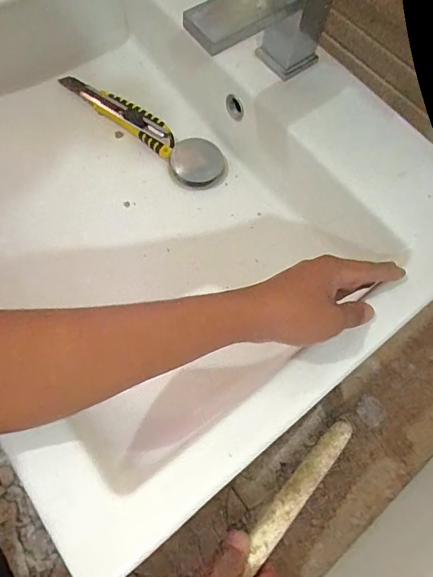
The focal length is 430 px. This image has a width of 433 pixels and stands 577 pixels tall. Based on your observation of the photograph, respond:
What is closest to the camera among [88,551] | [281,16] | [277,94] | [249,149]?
[88,551]

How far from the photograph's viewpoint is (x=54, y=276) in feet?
1.379

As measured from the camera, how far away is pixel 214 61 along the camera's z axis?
46.7cm

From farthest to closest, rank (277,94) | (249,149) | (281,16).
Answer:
(249,149)
(277,94)
(281,16)

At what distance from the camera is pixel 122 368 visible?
11.23 inches

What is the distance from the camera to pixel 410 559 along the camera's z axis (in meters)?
0.353

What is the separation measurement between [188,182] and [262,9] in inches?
8.51

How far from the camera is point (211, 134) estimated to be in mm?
539

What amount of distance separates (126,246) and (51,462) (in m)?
0.232

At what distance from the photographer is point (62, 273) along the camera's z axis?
0.426 meters

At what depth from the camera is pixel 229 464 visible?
1.014 feet

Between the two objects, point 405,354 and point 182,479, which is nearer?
point 182,479

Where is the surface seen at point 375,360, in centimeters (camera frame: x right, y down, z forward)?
(18.3, 8.1, 50.8)

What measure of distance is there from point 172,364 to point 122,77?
0.447 m

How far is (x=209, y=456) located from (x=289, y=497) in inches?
4.61

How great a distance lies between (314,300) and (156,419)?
0.560 ft

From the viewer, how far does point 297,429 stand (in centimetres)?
47.4

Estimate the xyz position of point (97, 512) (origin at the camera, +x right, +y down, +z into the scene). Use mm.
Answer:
(-78, 146, 295)

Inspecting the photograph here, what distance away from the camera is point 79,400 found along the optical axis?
286mm

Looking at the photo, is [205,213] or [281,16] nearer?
[281,16]

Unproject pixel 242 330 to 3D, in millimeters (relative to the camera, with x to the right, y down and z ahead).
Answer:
(18, 28, 306)

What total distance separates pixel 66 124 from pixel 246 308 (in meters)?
0.377

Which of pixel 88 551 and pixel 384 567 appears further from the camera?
pixel 384 567
